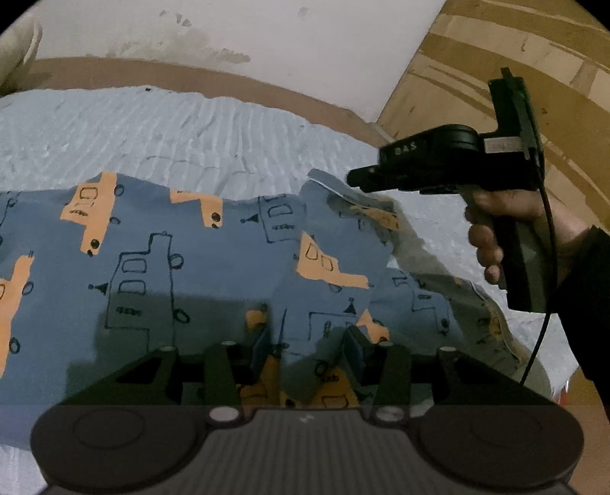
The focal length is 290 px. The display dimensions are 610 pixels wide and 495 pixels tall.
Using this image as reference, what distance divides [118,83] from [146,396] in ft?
2.870

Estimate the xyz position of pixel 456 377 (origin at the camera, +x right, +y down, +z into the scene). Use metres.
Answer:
(0.044, 0.035, 0.073)

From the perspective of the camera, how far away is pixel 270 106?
2.587ft

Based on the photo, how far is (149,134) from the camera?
0.971ft

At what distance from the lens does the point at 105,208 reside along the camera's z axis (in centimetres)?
16.4

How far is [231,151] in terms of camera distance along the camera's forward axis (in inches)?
13.29

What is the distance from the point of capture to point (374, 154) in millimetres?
551

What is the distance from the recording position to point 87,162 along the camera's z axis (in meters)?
0.215

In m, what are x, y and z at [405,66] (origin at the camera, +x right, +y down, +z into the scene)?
(0.480, -1.003, 1.126)

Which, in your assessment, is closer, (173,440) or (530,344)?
(173,440)

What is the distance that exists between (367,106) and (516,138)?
135.0cm

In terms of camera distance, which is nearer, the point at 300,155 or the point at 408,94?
the point at 300,155

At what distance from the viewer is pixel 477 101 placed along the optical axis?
781 mm

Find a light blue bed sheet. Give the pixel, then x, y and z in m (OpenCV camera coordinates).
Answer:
(159, 129), at (-0.206, -0.183, 0.314)

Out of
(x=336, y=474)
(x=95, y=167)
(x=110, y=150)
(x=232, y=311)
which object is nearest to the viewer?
(x=336, y=474)

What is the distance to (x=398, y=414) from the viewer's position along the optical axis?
56 mm

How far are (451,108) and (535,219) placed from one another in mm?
1000

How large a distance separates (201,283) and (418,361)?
0.121 meters
